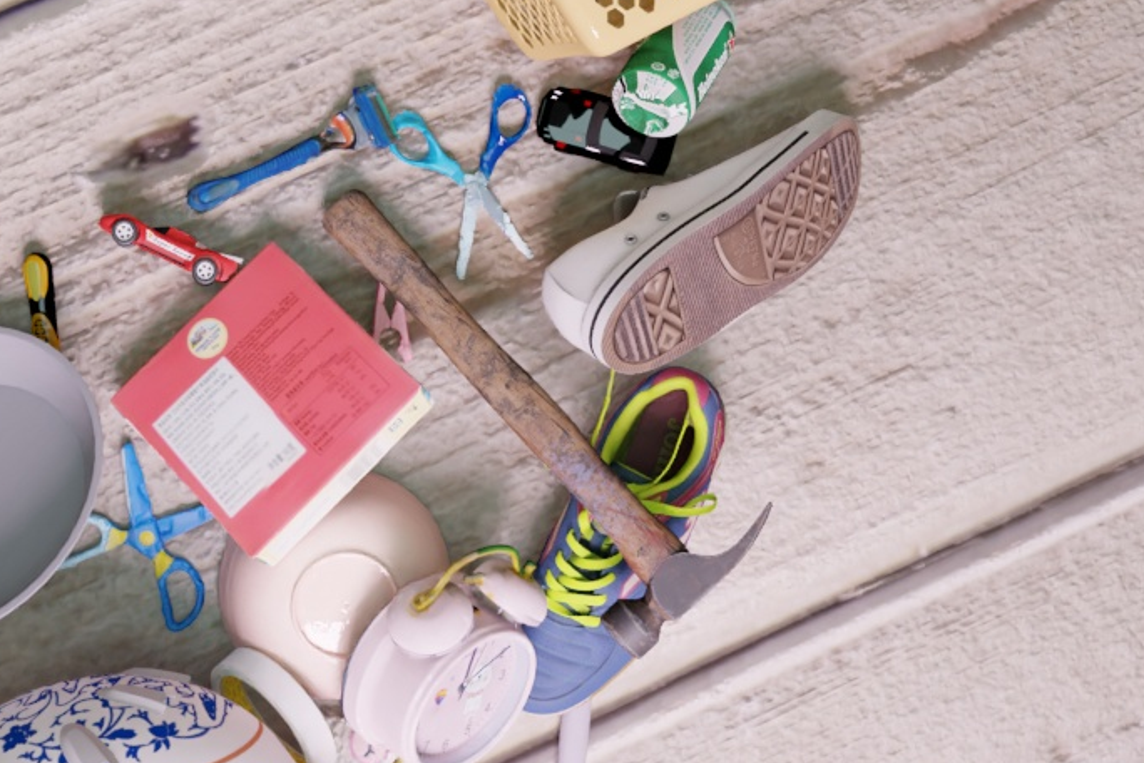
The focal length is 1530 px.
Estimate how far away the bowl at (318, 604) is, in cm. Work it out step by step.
Edge pixels: (392, 480), (257, 650)
Real size across the line of sight ~ 13.6 cm
Size in the image = sqrt((392 - 257)**2 + (650 - 480)**2) = 217 px
Depth = focal length * real size / size in the image = 1530 * 13.6 / 217 = 95.9 cm
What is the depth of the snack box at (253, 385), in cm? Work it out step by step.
Edge pixels: (355, 321), (189, 489)
Real size across the line of sight ~ 14.4 cm
Size in the image = sqrt((355 - 189)**2 + (489 - 321)**2) = 236 px
Depth = focal length * real size / size in the image = 1530 * 14.4 / 236 = 93.4 cm
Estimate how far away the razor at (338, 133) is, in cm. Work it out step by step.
Edge pixels: (190, 188), (395, 119)
Real size across the line of sight ~ 13.7 cm
Size in the image = sqrt((395 - 190)**2 + (188 - 119)**2) = 216 px
Depth = focal length * real size / size in the image = 1530 * 13.7 / 216 = 97.0 cm
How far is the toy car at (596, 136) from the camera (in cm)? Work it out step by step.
Edge pixels: (536, 109), (674, 148)
Real size across the line of sight ~ 9.2 cm
Size in the image = sqrt((674 - 536)**2 + (148 - 109)**2) = 143 px
Depth = focal length * real size / size in the image = 1530 * 9.2 / 143 = 98.4 cm
